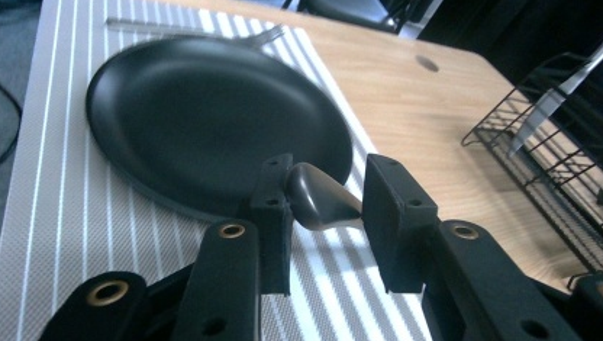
| the utensil at pixel (558,99) distance from viewpoint | 35 cm |
| black plate position in the image | (210,121) |
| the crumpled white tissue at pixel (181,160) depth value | not visible |
